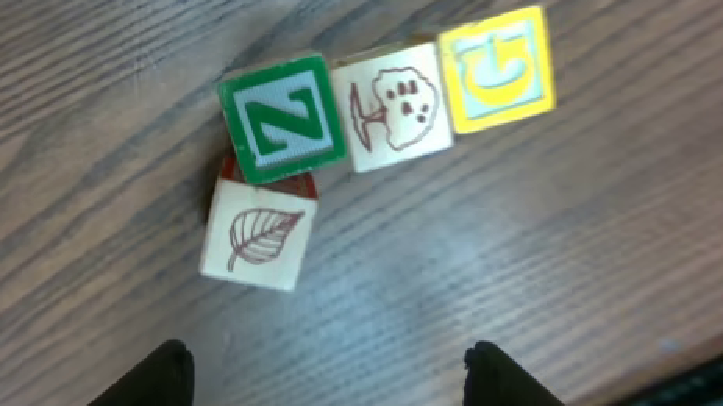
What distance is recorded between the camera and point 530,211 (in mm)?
192

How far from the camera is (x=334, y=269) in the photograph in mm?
187

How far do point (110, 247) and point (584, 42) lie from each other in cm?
17.7

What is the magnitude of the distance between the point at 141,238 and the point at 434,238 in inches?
4.11

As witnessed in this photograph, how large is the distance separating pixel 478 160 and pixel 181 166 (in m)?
0.10

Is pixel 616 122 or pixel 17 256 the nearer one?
pixel 17 256

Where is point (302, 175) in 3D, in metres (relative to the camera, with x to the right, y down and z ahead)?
(-0.018, -0.008, 0.154)

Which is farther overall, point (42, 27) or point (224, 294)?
point (224, 294)

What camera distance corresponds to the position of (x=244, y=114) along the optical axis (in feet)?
0.44

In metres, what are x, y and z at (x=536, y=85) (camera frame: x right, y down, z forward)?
(0.049, -0.033, 0.146)

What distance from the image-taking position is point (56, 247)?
0.547ft

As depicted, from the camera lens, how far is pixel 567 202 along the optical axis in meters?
0.19

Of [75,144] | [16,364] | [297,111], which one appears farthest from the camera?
[16,364]

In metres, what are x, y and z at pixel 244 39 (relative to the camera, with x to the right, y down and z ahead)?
(-0.037, -0.051, 0.156)

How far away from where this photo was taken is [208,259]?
146 millimetres

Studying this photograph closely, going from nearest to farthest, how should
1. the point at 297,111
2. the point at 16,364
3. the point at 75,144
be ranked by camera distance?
the point at 297,111, the point at 75,144, the point at 16,364

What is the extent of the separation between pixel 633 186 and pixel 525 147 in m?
0.05

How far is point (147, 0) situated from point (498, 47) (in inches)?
4.11

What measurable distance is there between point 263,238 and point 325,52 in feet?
0.21

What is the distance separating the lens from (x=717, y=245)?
0.21 m

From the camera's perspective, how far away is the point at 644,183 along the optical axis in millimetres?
196

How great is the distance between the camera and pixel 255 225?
0.14 meters
